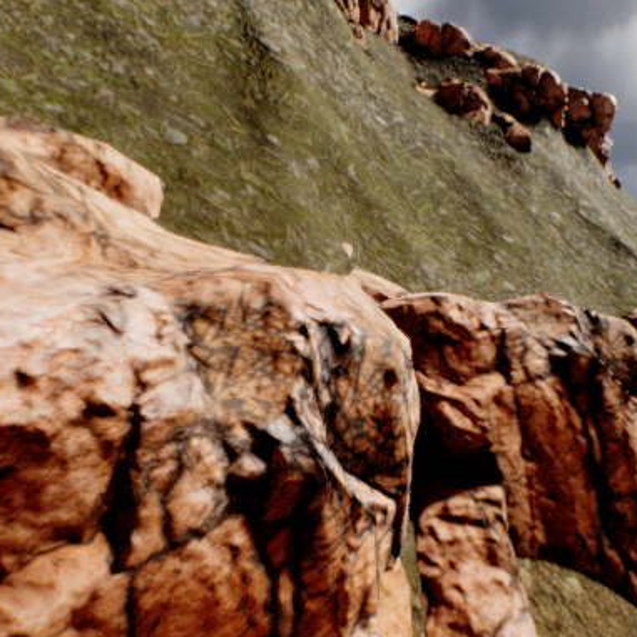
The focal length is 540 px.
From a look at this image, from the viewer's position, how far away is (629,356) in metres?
24.7

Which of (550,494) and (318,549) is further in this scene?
(550,494)

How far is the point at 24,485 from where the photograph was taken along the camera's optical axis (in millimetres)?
9170

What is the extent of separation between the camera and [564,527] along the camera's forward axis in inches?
806

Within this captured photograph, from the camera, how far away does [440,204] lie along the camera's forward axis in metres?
41.3

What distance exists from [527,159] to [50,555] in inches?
2375

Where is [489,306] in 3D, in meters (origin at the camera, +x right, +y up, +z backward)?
(7.71, 0.48, -23.88)

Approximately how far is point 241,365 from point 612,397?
56.6 feet

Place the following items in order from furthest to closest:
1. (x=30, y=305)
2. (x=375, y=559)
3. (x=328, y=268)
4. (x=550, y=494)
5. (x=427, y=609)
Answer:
(x=328, y=268), (x=550, y=494), (x=427, y=609), (x=375, y=559), (x=30, y=305)

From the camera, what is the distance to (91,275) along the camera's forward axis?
1433 centimetres

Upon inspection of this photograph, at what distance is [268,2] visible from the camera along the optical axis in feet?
148

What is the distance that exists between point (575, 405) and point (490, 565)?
805 centimetres

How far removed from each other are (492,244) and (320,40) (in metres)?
23.9

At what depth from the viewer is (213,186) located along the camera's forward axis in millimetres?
26552

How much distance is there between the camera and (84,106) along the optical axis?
84.7 feet

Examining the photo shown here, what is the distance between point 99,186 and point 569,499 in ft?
72.4

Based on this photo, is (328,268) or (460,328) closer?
(460,328)

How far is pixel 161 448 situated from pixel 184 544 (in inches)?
74.9

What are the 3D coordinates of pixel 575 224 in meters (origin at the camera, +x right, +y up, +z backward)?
(26.43, 9.47, -54.50)

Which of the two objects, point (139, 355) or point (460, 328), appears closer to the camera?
point (139, 355)

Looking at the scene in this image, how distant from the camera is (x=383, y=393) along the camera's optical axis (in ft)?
50.0

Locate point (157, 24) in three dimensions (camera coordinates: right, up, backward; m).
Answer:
(-9.72, 17.87, -34.02)

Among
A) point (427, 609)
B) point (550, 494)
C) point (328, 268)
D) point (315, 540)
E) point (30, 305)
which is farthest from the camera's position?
point (328, 268)
